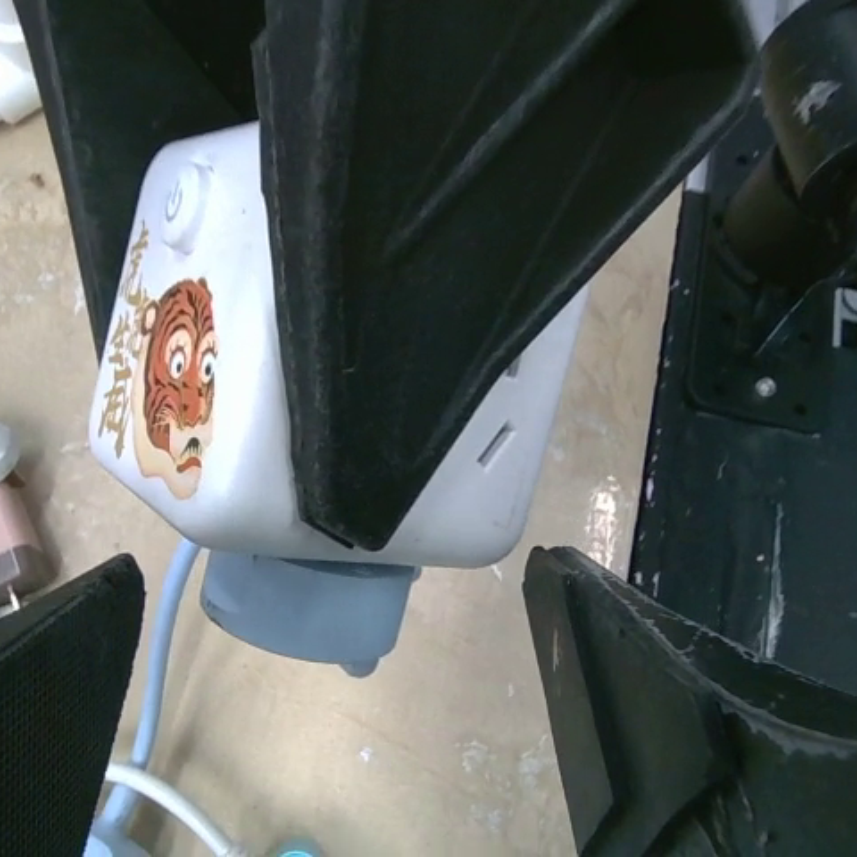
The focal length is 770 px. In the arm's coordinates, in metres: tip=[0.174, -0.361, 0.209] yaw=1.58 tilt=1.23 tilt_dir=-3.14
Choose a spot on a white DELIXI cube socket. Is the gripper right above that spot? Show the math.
White DELIXI cube socket: at (190, 441)
Where the gripper would land: (347, 561)
Gap right in the image ≈ -0.018 m
Gap up in the image ≈ 0.001 m
Image right, in the arm's axes = (cos(yaw), sin(yaw)) = (cos(1.58), sin(1.58)) = (-0.009, 1.000)
Image up, in the arm's axes = (-sin(yaw), cos(yaw)) = (-1.000, -0.009)
Move = gap right × image right + gap up × image up = -0.018 × (-0.009, 1.000) + 0.001 × (-1.000, -0.009) = (-0.001, -0.018) m
Goal = tip + move = (0.174, -0.361) + (-0.001, -0.018) = (0.173, -0.379) m
Distance to move = √((-0.001)² + (-0.018)²) = 0.018 m
Lined up (within 0.02 m)? 0.018 < 0.02, so yes
